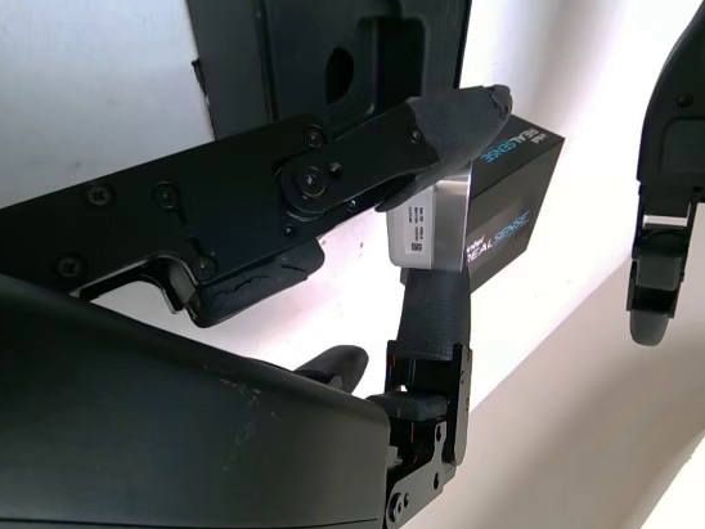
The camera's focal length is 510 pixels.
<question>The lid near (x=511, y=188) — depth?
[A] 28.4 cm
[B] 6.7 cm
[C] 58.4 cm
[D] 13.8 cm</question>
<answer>A</answer>
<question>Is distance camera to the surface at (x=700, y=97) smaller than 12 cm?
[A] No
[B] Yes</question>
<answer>A</answer>
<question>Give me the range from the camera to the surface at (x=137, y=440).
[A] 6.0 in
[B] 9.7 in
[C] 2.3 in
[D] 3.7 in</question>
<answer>C</answer>
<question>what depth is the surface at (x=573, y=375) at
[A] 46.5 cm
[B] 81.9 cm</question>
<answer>B</answer>
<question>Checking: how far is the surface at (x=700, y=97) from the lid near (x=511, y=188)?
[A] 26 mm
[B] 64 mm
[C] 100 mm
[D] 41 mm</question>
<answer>C</answer>
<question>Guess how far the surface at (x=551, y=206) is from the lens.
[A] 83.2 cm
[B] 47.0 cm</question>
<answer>B</answer>
